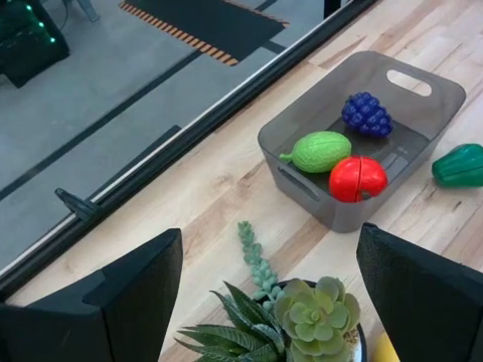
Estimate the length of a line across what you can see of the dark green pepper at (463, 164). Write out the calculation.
Physical size ~ 4.3 cm
Endpoints: (463, 145), (463, 186)
Size in the image = 186 - 145 = 41 px
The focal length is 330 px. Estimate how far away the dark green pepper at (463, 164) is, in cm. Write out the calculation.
Distance = focal length * physical size / size in the image = 330 * 4.3 / 41 = 34.6 cm
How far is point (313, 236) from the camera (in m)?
0.36
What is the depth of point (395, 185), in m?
0.35
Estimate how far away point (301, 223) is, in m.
0.38
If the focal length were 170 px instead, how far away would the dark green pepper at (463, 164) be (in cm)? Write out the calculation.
Distance = focal length * physical size / size in the image = 170 * 4.3 / 41 = 17.8 cm
